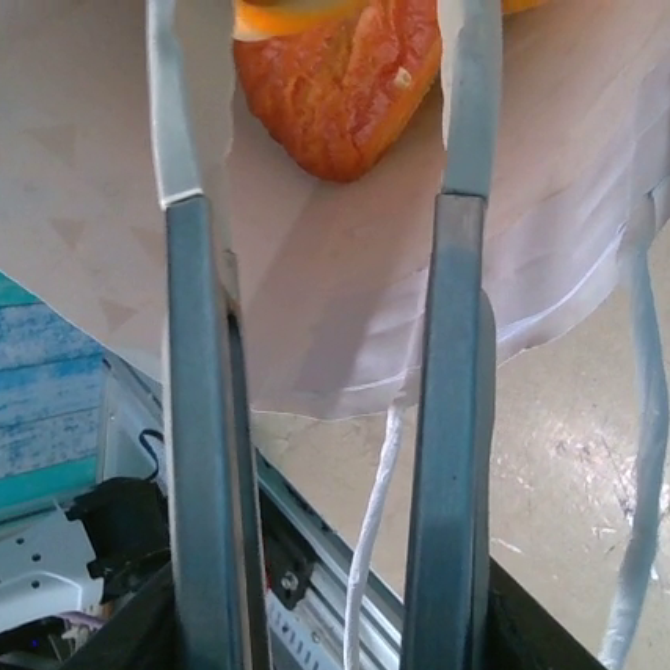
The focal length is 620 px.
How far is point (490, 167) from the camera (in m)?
0.09
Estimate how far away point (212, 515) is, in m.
0.08
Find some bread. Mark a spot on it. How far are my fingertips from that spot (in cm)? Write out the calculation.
Where the fingertips would meet: pixel (331, 582), depth ≈ 9.6 cm
Bread: pixel (333, 90), depth ≈ 20.3 cm
Ahead = object depth − fingertip depth = 20.3 − 9.6 = 10.7 cm
Right of the fingertips ≈ 0.2 cm
Down from the fingertips ≈ -12.6 cm
Distance = √(ahead² + right² + down²) = √(10.7² + 0.2² + (-12.6)²) = 16.5 cm
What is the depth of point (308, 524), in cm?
49.7
